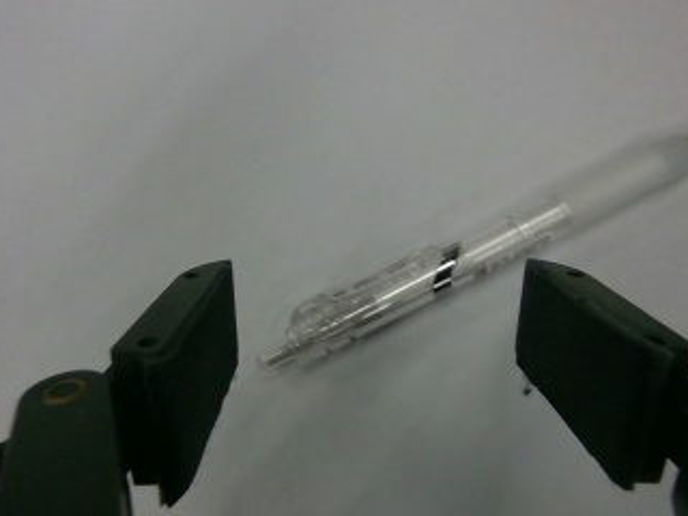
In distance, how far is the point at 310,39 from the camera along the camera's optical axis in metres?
0.153

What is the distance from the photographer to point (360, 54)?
5.92 inches

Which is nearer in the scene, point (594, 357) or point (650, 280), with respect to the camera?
point (594, 357)

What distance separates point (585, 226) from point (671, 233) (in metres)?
0.024

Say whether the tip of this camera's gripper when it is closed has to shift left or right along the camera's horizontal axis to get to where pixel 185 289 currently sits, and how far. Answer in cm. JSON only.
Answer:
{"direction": "left", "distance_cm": 3.8}

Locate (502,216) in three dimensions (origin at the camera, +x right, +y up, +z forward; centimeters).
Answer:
(4.7, 1.2, 13.9)

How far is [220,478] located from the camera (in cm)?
13.6

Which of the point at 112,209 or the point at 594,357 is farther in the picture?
the point at 112,209

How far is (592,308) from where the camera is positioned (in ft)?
0.254

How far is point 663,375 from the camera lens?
64 millimetres

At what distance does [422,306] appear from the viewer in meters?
0.138

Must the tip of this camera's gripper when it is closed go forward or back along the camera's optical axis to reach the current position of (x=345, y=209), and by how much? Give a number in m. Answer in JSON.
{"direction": "forward", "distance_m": 0.030}

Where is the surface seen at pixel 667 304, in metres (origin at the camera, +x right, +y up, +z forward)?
(0.091, -0.013, 0.131)

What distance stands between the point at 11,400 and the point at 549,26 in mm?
206

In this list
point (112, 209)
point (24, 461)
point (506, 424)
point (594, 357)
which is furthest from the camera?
point (112, 209)

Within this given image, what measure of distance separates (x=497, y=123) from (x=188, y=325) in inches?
4.42

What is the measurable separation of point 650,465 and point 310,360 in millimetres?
89

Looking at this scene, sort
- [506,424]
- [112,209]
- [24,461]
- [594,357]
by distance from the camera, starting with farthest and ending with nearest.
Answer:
[112,209] > [506,424] > [594,357] > [24,461]

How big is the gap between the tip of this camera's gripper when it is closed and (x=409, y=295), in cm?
2.7

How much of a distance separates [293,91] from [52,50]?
8.8cm

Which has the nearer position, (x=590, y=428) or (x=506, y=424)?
(x=590, y=428)

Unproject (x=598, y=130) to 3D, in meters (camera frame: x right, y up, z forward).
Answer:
(0.077, 0.039, 0.140)

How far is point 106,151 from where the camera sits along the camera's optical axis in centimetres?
15.4

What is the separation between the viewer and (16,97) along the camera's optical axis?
0.161 meters

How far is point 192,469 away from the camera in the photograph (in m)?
0.075

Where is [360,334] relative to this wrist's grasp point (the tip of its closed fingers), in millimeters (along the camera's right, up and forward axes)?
(-4, -15, 25)

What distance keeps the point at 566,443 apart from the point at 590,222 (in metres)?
0.063
